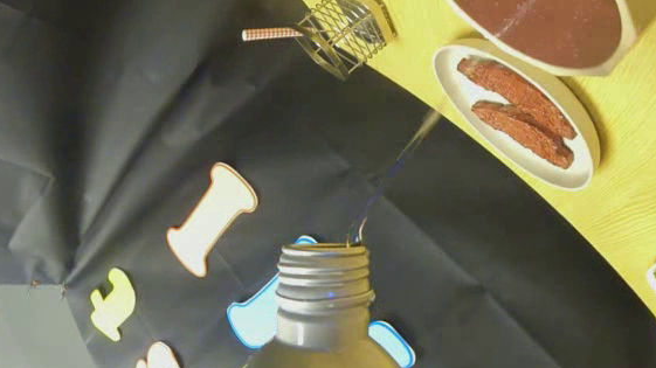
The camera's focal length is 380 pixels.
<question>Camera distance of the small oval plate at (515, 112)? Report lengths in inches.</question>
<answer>11.8 inches</answer>
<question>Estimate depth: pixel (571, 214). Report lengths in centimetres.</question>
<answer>38.3 centimetres</answer>
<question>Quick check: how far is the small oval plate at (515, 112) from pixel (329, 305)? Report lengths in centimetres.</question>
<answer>28.2 centimetres</answer>
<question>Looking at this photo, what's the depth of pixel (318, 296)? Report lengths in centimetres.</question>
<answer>9.8 centimetres</answer>
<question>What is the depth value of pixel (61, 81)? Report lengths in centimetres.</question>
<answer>65.6 centimetres</answer>
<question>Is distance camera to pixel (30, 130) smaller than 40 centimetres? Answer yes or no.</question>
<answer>No</answer>
